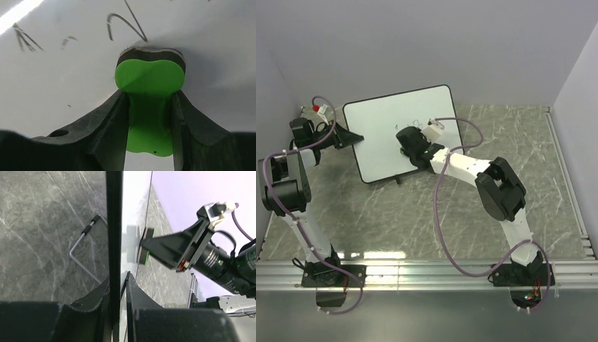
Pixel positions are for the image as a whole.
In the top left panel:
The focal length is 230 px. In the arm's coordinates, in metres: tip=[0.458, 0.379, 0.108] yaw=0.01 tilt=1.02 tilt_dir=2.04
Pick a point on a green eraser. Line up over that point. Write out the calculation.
Green eraser: pixel (148, 79)
Spot straight below the gripper: (150, 91)
Gap right in the image ≈ 0.018 m
Gap up in the image ≈ 0.010 m
Image right, in the arm's axes = (cos(yaw), sin(yaw)) = (cos(0.01), sin(0.01)) = (1.000, 0.010)
Image up, in the arm's axes = (-sin(yaw), cos(yaw)) = (-0.010, 1.000)
Move = gap right × image right + gap up × image up = 0.018 × (1.000, 0.010) + 0.010 × (-0.010, 1.000) = (0.018, 0.010) m
New position = tip + move = (0.458, 0.379) + (0.018, 0.010) = (0.476, 0.389) m
Length of the move = √(0.018² + 0.010²) = 0.021 m
Lined up to begin with (within 0.02 m)? 0.021 ≥ 0.02, so no
